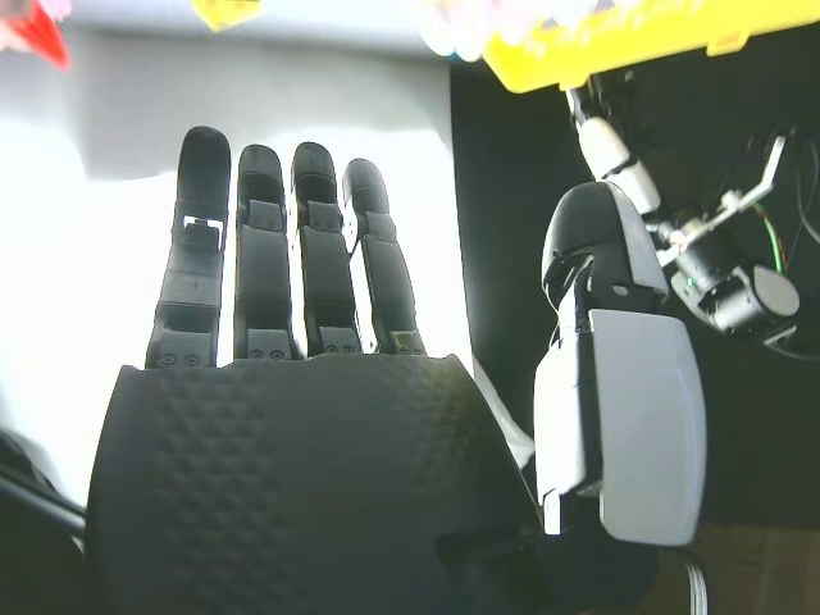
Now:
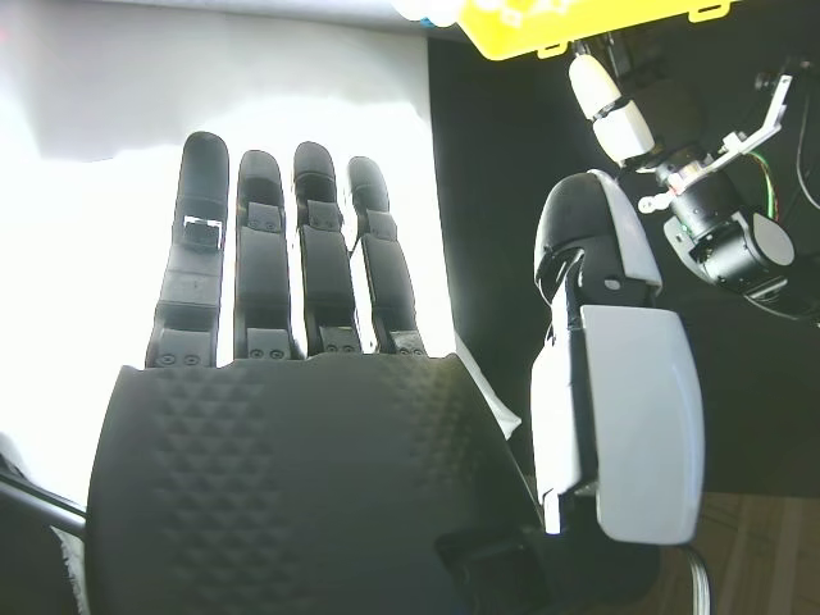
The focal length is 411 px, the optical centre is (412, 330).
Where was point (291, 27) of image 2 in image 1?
[323, 58]
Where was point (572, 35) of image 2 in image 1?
[594, 66]
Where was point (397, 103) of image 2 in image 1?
[421, 130]
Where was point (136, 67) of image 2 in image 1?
[178, 92]
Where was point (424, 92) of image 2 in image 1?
[447, 123]
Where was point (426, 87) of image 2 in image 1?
[448, 118]
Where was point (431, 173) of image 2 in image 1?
[452, 198]
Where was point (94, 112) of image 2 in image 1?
[137, 133]
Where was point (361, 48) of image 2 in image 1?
[388, 78]
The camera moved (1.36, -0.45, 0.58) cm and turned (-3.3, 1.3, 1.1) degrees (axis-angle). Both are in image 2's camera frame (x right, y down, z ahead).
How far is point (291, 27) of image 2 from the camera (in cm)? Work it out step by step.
Same point in image 1: (323, 58)
Lens distortion: too large to triangulate
Depth by eye ≈ 43.4 cm
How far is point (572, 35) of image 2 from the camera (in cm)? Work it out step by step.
Same point in image 1: (594, 66)
Lens distortion: too large to triangulate
Depth by eye ≈ 34.5 cm
